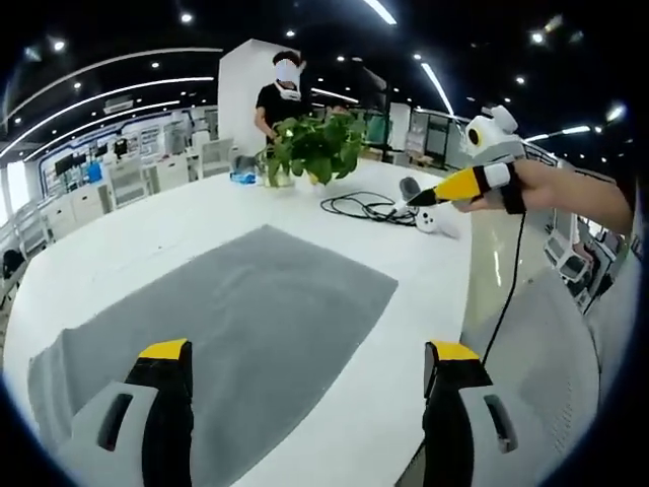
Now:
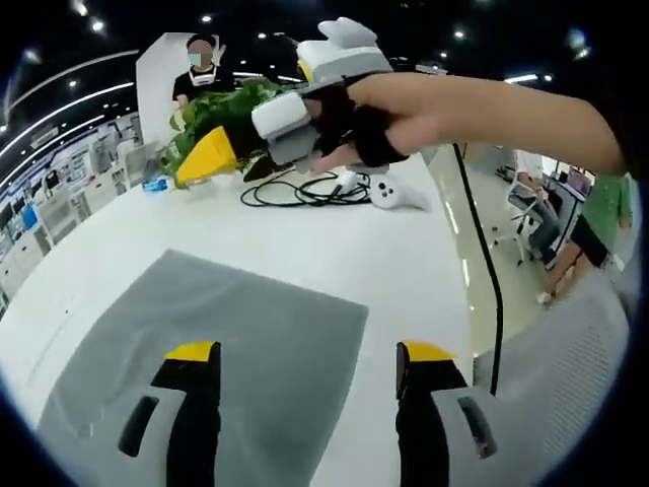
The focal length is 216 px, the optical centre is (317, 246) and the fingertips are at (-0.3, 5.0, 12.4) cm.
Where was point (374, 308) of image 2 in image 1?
[404, 284]
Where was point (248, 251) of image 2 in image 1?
[327, 238]
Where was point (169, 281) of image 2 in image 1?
[267, 243]
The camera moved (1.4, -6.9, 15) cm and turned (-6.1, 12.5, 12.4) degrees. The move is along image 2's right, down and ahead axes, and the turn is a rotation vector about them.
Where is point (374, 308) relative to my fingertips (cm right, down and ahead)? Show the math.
Match in image 1: (404, 284)
Lens distortion: small
Without the rotation = (404, 284) rotated by (6.1, -12.5, -12.4) degrees = (356, 246)
Shift in y = 246 - 308 = -62 px
Pixels from centre = 246 - 246 = 0 px
Depth = (focal length * move down - pixels from centre * move ahead) / shift = (216 * (-6.9) - 0 * 15) / (-62) = (-1490.4 - 0) / (-62) = -1490.4 / (-62) = 24.0 cm
Right of the camera: about 6.7 cm
Down from the camera: about 7.2 cm
From the fingertips = (right, down, depth) - fingertips = (6.7, 7.2, 24.0) - (-0.3, 5.0, 12.4) = (7.0, 2.2, 11.6) cm
Would the fingertips close on that exact spot? no
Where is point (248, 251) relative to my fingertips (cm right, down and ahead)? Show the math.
Match in image 1: (327, 238)
Lens distortion: small
Without the rotation = (327, 238) rotated by (6.1, -12.5, -12.4) degrees = (275, 218)
Shift in y = 218 - 251 = -33 px
Pixels from centre = 218 - 246 = -28 px
Depth = (focal length * move down - pixels from centre * move ahead) / shift = (216 * (-6.9) - (-28) * 15) / (-33) = (-1490.4 - (-420)) / (-33) = -1070.4 / (-33) = 32.4 cm
Right of the camera: about -10.6 cm
Down from the camera: about 0.7 cm
From the fingertips = (right, down, depth) - fingertips = (-10.6, 0.7, 32.4) - (-0.3, 5.0, 12.4) = (-10.3, -4.3, 20.0) cm
Would the fingertips close on that exact spot? no
